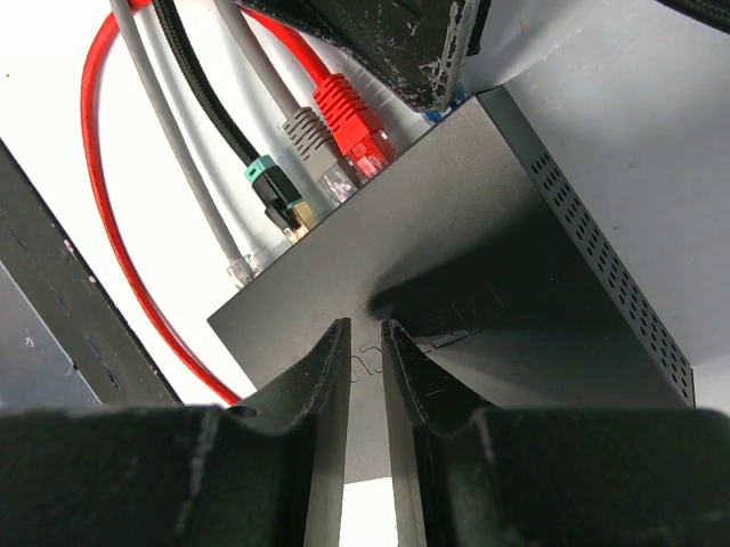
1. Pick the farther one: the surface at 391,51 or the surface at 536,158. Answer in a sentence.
That's the surface at 536,158.
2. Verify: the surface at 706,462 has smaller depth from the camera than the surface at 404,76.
yes
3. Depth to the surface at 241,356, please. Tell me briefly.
Somewhere near 8.1 inches.
